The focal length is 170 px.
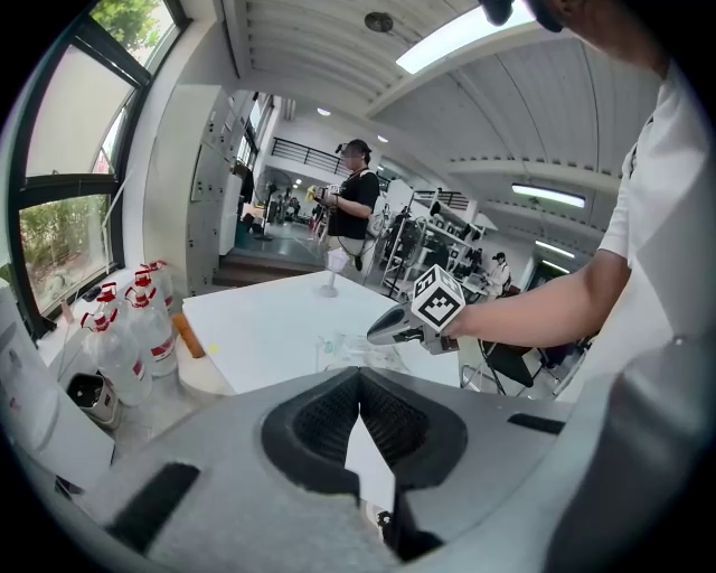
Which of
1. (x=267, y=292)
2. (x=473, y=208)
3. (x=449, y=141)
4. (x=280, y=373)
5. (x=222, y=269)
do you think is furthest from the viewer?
(x=473, y=208)

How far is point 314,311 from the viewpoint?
530mm

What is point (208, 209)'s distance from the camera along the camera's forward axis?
1194 millimetres

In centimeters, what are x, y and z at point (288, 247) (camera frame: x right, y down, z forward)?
(-141.3, -74.6, 326.6)

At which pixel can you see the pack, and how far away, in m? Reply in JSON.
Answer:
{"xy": [342, 351], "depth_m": 0.349}

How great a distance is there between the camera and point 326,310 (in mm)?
554

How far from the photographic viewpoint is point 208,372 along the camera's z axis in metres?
0.234

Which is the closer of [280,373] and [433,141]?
[280,373]

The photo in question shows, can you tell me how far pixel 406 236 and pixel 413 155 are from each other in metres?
1.584

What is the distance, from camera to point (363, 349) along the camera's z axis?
36.9 centimetres

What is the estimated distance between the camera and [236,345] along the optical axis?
307mm

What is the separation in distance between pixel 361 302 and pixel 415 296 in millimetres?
427

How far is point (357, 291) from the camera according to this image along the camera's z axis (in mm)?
796

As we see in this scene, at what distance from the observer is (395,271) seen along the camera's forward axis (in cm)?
341.4

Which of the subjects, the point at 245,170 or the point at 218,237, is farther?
the point at 245,170

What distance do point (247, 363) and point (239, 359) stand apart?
19 mm

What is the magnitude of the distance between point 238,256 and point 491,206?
5.535 metres

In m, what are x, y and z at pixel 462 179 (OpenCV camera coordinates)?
(2.428, -2.424, 3.166)
